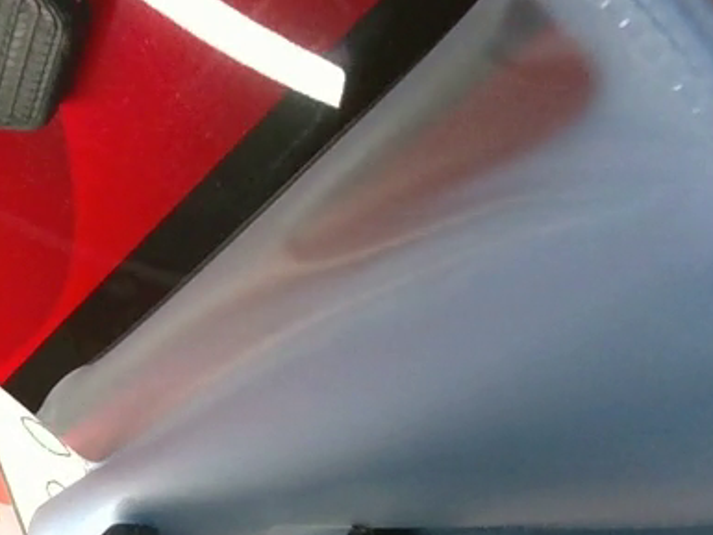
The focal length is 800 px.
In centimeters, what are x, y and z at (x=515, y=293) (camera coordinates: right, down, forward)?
(1.4, 0.2, 7.3)

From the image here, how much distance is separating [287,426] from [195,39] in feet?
0.132

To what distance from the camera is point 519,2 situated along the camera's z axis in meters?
0.067

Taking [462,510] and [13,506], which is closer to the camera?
[462,510]

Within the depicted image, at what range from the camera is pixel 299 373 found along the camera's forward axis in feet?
0.271

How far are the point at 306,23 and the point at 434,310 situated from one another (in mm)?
29

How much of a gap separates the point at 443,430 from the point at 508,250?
0.75 inches

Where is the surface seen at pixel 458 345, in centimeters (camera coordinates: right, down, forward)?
(0.9, 0.7, 7.6)

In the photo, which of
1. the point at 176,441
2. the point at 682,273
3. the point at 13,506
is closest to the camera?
the point at 682,273

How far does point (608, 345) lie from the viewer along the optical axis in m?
0.071

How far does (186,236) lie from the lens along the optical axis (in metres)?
0.085

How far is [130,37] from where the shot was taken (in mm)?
74

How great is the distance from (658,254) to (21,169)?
0.209 ft

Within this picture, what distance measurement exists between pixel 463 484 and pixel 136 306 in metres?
0.041

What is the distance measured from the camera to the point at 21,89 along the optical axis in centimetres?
7.2

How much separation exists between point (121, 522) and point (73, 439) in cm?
1.6

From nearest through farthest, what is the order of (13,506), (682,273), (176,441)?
(682,273), (176,441), (13,506)

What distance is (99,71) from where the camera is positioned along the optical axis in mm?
76

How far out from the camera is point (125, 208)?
85mm

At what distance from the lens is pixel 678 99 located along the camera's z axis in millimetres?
64

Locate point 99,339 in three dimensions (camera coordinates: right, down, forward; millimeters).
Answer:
(-31, 9, 93)

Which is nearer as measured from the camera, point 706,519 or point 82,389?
point 706,519
